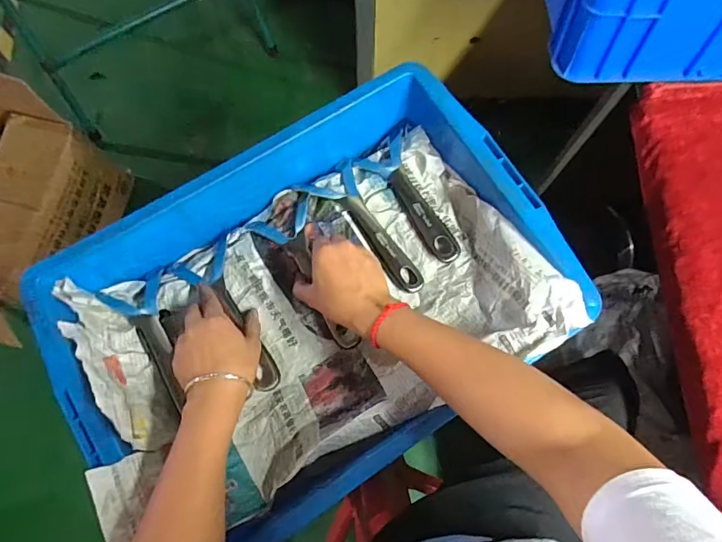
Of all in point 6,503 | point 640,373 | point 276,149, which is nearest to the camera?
point 276,149

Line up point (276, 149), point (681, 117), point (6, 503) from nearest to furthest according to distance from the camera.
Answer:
point (276, 149)
point (681, 117)
point (6, 503)

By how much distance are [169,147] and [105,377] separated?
3.183 feet

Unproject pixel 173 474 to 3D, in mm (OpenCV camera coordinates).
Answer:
(-155, 168, 389)

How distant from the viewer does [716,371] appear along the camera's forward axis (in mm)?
509

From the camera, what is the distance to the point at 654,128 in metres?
0.594

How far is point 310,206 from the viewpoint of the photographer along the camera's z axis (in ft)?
1.892

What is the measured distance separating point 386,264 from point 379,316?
0.425ft

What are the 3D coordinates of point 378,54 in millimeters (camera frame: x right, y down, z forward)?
(40, -477, 1038)

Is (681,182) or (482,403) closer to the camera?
(482,403)

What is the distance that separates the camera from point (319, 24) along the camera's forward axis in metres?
1.639

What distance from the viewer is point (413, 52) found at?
103.7 centimetres

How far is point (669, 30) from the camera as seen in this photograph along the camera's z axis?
55.0 cm

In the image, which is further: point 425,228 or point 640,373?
point 640,373

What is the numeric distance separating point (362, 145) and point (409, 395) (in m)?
0.325

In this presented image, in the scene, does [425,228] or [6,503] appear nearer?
[425,228]

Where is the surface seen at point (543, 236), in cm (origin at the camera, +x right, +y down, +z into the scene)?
(19.3, -3.6, 48.5)

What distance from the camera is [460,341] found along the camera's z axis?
38.5 cm

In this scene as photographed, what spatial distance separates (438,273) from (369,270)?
0.115 meters

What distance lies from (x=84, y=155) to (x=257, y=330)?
2.648 feet

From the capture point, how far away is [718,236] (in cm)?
53.6

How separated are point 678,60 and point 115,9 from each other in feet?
5.508

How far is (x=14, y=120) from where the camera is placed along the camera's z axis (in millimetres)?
989
